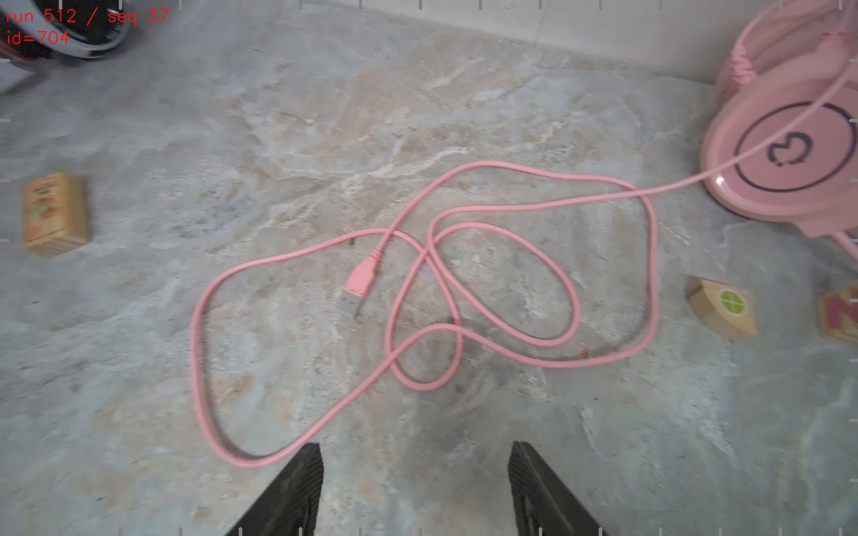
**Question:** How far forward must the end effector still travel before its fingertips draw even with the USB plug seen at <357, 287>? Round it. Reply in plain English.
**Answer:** Close to 12cm.

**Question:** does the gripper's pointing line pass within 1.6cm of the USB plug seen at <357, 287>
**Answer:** no

